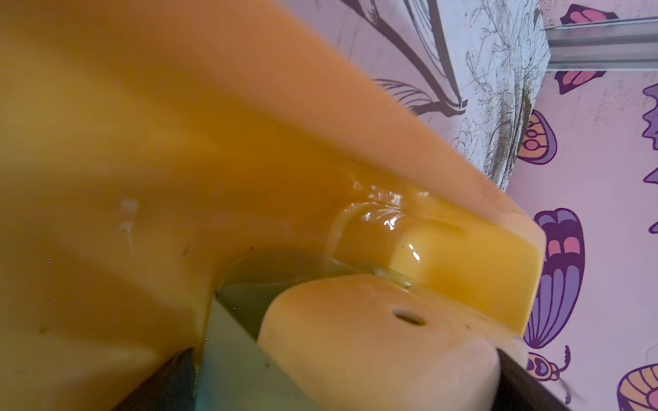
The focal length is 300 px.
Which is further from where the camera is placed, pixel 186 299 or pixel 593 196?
pixel 593 196

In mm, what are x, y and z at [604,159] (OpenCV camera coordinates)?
(302, -47, 312)

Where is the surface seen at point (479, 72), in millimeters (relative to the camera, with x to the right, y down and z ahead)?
(109, -90, 208)

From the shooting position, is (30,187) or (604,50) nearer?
(30,187)

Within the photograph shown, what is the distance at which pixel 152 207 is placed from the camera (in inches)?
3.36

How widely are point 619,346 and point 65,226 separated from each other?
430mm

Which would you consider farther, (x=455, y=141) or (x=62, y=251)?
(x=455, y=141)

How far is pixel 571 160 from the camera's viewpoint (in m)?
0.332

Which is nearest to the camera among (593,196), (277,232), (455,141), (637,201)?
(277,232)

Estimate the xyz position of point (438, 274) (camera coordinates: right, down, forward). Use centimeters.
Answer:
(6.9, 4.0, 18.5)

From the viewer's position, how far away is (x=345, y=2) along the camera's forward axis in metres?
0.114

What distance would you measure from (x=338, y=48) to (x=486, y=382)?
11.5cm

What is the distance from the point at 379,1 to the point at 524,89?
0.233m

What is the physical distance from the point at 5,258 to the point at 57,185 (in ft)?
0.059

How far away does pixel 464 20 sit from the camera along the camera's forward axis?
0.177 meters

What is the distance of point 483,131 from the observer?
0.240 meters

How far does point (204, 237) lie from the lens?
98mm

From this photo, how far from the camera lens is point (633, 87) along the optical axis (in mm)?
303

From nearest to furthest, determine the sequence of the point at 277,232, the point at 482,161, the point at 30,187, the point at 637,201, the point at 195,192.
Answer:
1. the point at 30,187
2. the point at 195,192
3. the point at 277,232
4. the point at 482,161
5. the point at 637,201

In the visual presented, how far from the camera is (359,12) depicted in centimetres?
12.1

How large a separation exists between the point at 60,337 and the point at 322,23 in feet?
0.394

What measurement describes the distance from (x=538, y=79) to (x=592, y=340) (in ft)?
0.854

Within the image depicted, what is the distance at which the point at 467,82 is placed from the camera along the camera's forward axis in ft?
0.653
